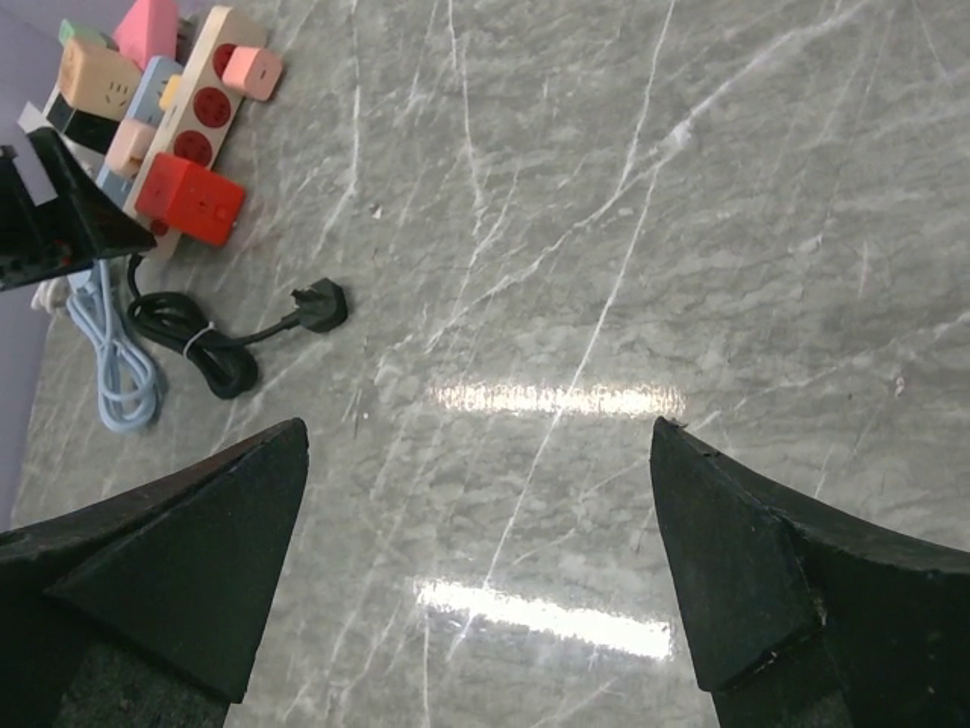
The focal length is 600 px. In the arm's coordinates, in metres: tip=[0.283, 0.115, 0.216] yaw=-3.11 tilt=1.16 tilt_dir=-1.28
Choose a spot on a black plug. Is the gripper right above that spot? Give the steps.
Black plug: pixel (322, 311)
Spot straight below the gripper: (682, 467)
Error right in the picture ≈ -0.257 m
Error up in the picture ≈ 0.119 m
Picture right, in the arm's axes = (cos(yaw), sin(yaw)) = (cos(-3.11), sin(-3.11)) = (-1.000, -0.032)
Picture up, in the arm's axes = (-sin(yaw), cos(yaw)) = (0.032, -1.000)
Move = error right · picture right + error up · picture up = -0.257 · (-1.000, -0.032) + 0.119 · (0.032, -1.000) = (0.261, -0.111) m
Target = tip + move = (0.283, 0.115) + (0.261, -0.111) = (0.544, 0.004) m
Distance to move = √(0.261² + (-0.111)²) = 0.284 m
Lined up (within 0.02 m)? 0.284 ≥ 0.02, so no
